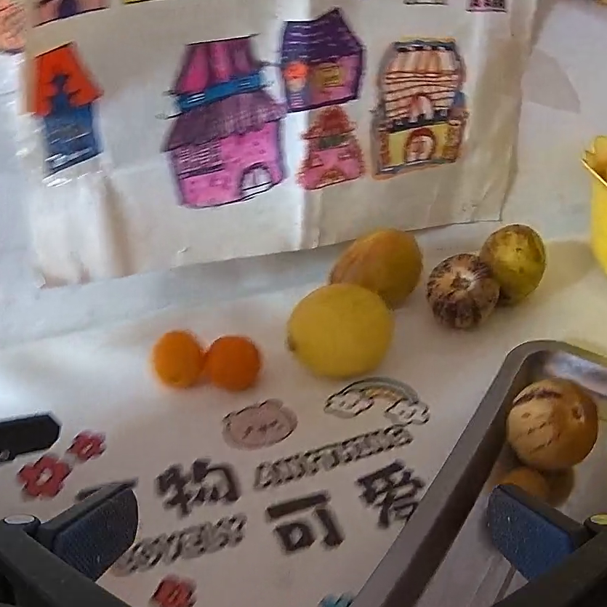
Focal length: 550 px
The horizontal direction the small orange fruit seen at <231, 359> must move in the image to reach the metal tray seen at <441, 573> is right.
Vertical direction in the photo, the small orange fruit seen at <231, 359> to the metal tray seen at <441, 573>: down.
